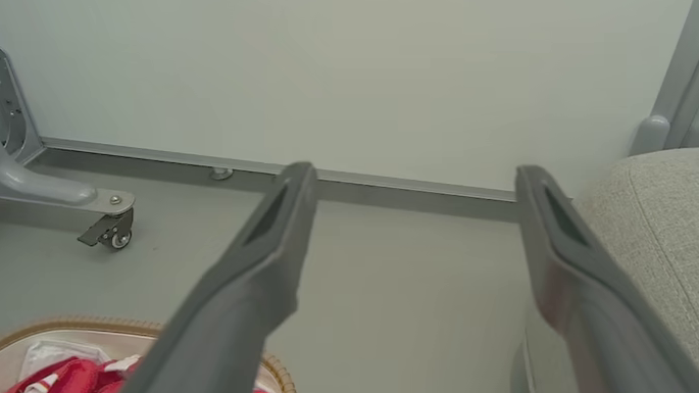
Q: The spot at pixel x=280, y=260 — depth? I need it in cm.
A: Its depth is about 8.8 centimeters.
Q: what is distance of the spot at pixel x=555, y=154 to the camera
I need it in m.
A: Looks like 0.701 meters.
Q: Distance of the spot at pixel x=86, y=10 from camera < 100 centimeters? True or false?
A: True
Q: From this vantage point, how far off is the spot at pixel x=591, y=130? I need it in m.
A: About 0.665 meters from the camera.
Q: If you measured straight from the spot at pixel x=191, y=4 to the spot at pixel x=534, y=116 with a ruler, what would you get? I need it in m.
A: Around 0.491 meters.
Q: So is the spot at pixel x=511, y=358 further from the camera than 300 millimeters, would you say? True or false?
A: True
